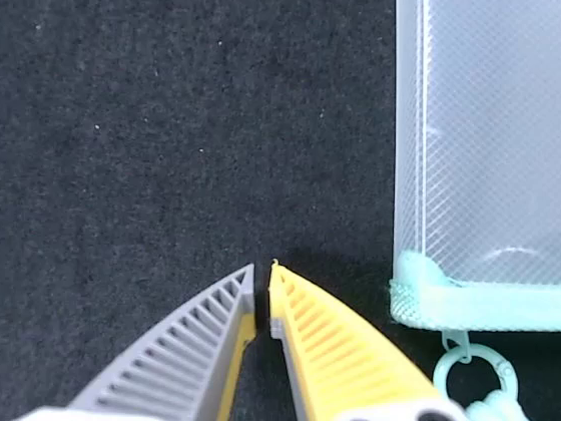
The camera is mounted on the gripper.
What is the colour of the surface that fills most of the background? The surface is black.
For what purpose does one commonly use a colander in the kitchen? Draining water from food
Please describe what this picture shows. The picture shows a grey and a yellow ribbed gripper finger above a dark, speckled surface, with a translucent mesh-patterned pouch with mint-coloured edging at the right.
Let me know whether the point at 460,22 is farther from the camera than 200 mm. Reply YES or NO. NO
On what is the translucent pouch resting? The pouch is resting on a dark, speckled surface.
